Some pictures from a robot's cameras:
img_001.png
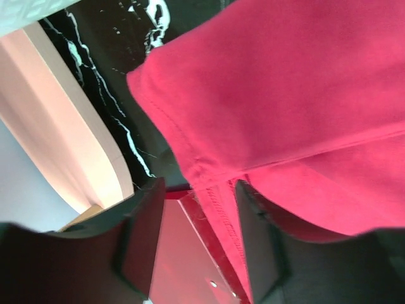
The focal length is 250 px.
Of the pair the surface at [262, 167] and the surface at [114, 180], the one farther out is the surface at [114, 180].
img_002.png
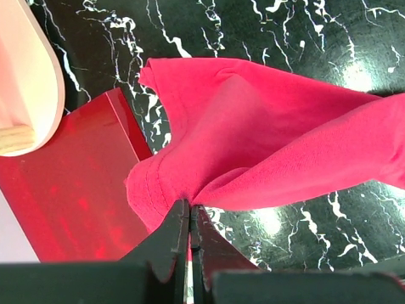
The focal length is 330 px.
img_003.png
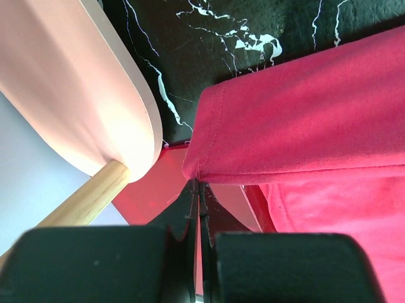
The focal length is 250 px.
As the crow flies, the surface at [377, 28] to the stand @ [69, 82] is 9 inches.
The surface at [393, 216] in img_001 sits 5 inches from the camera.
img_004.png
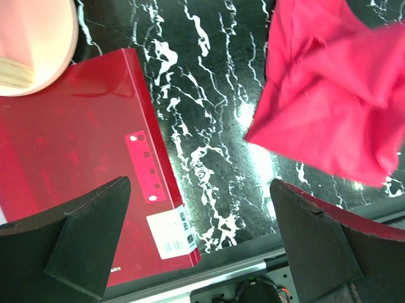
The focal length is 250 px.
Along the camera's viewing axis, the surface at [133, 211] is 14 inches out.
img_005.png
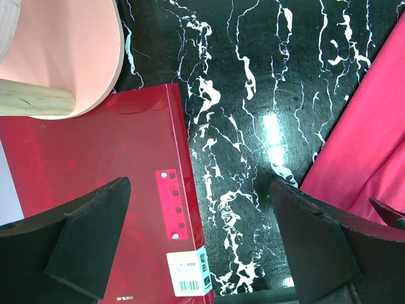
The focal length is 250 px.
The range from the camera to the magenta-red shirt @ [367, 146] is 12 inches.
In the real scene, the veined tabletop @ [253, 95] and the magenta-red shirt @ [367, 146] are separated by 6 inches, point to point.
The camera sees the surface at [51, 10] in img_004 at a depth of 11 inches.
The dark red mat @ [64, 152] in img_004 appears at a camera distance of 13 inches.
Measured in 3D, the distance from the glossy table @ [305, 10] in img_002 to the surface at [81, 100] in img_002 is 11 inches.
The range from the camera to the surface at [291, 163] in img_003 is 5 inches.
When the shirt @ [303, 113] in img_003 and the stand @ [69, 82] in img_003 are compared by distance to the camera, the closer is the shirt.
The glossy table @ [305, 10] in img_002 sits 13 inches from the camera.
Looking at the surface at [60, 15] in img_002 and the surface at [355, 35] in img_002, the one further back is the surface at [60, 15] in img_002.
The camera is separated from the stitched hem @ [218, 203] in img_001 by 8 inches.
